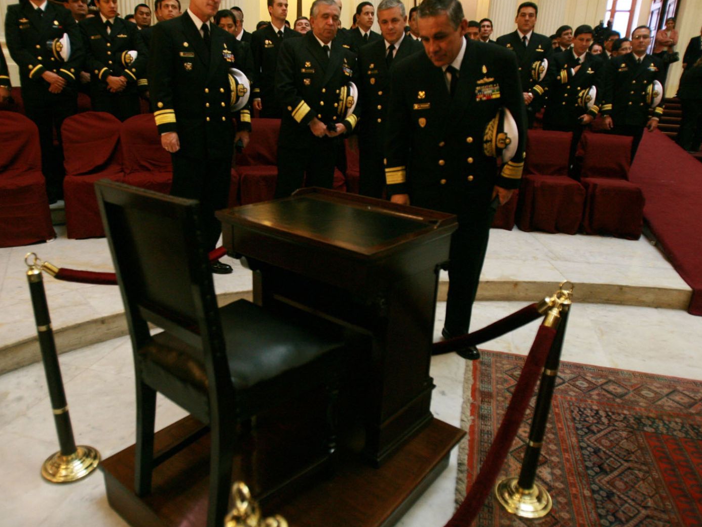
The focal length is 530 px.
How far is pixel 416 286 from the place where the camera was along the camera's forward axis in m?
1.76

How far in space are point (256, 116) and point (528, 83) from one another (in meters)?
3.05

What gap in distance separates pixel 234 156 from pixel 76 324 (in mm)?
2488

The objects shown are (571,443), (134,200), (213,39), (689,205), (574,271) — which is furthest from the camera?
(689,205)

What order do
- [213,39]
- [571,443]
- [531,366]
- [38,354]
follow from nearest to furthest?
[531,366] → [571,443] → [38,354] → [213,39]

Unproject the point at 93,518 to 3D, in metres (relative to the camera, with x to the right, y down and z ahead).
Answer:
(-0.85, 0.84, 1.70)

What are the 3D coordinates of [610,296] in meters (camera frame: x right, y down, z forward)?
(1.87, 0.24, 3.82)

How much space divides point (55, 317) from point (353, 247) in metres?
2.05

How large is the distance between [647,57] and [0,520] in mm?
6676

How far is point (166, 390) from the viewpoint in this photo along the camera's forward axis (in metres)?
1.44

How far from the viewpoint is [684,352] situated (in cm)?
313

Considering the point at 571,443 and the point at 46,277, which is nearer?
the point at 571,443

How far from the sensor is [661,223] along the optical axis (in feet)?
15.8

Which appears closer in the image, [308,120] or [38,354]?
[38,354]

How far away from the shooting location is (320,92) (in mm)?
3747

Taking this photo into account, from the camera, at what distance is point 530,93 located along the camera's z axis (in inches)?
232

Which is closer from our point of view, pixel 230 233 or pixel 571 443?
pixel 230 233

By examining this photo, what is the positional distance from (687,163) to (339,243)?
20.6ft

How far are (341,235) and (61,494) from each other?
1335 millimetres

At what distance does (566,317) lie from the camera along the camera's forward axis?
1.68 metres

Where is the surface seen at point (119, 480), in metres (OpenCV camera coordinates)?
(-0.73, 0.69, 1.64)

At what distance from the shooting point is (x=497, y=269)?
3.94 metres

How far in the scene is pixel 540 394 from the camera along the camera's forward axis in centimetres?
175
